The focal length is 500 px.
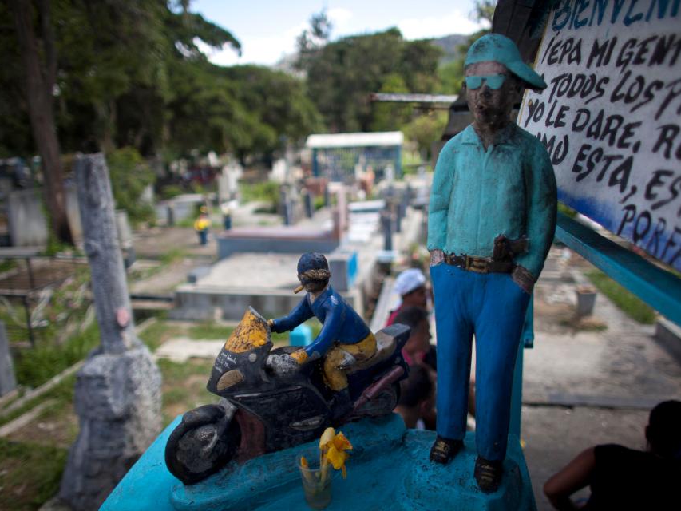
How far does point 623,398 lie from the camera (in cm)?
631

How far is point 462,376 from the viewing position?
246 centimetres

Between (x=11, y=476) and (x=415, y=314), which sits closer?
(x=415, y=314)

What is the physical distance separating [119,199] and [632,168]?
18496 millimetres

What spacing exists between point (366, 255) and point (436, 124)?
69.1 feet

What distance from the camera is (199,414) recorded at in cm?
252

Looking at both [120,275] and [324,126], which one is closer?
[120,275]

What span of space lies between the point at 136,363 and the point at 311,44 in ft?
157

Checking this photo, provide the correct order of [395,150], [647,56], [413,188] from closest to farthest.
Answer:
[647,56]
[413,188]
[395,150]

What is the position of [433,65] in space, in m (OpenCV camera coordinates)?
(6.76, -13.72, 35.95)

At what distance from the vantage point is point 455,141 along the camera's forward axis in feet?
7.56

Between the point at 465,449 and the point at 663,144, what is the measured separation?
1.71 meters

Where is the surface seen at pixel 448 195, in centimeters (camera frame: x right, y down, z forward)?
(51, -28, 234)

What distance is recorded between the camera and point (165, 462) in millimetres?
2606

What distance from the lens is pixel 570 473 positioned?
290 cm

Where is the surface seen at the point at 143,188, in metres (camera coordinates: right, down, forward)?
(-7.60, -2.57, 19.11)

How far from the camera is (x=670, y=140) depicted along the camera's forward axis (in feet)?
5.95

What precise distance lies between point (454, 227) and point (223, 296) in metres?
8.48

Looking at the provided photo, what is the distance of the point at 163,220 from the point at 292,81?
15.4 m

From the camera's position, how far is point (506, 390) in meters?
2.31

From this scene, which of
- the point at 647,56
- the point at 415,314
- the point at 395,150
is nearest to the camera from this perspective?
the point at 647,56

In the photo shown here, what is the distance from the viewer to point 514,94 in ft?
6.93

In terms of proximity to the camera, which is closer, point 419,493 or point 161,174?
point 419,493
